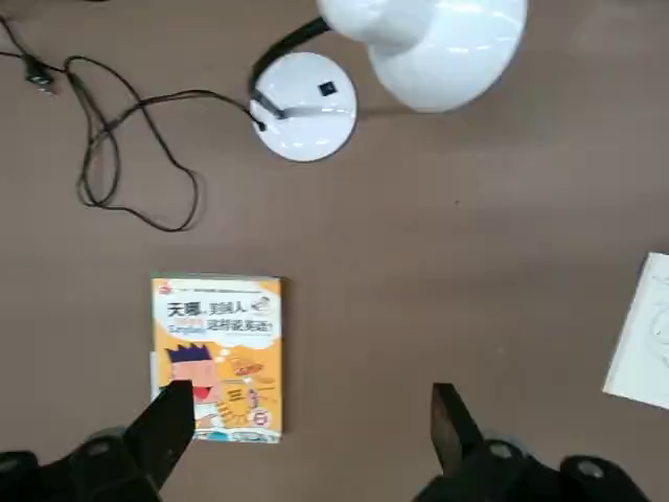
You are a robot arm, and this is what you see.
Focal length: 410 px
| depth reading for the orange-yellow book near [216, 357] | 571 millimeters |
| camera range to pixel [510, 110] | 544 millimeters |
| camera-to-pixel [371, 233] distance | 569 millimeters |
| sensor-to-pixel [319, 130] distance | 546 millimeters |
